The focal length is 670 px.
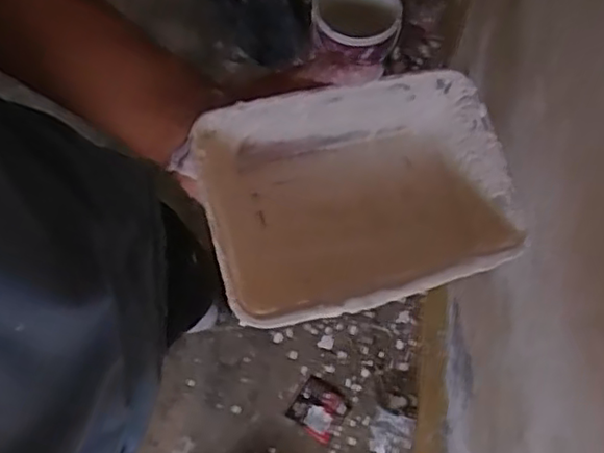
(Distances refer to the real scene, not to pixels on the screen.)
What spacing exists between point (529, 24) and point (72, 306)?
76.9 centimetres

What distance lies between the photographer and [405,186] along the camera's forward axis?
16.58 inches

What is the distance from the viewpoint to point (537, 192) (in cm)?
68.4

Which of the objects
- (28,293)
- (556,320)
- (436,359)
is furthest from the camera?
(436,359)

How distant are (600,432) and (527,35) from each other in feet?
1.956

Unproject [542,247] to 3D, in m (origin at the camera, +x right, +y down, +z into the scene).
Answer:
(0.244, 0.021, 0.670)

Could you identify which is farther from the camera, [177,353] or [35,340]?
[177,353]

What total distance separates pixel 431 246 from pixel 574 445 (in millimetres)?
274

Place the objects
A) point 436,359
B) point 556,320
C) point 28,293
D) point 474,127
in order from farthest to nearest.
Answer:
point 436,359 > point 556,320 > point 474,127 > point 28,293

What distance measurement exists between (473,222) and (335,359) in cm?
89.9

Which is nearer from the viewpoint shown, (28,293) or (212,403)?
(28,293)

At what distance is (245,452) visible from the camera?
1206 millimetres

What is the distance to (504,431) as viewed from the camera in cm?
72.3

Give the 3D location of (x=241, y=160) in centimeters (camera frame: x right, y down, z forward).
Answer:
(-3.6, -4.0, 41.0)

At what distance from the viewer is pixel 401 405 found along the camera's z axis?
121.3cm

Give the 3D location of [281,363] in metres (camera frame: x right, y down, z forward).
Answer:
(-0.035, 0.251, 1.255)

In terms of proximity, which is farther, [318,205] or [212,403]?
[212,403]

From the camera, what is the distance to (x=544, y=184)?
0.674 m

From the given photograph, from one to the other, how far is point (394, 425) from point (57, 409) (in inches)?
34.84

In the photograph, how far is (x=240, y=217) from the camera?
0.403 metres

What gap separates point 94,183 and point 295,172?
141 millimetres

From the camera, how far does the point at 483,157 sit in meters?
0.393

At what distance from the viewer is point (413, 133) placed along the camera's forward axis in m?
0.430
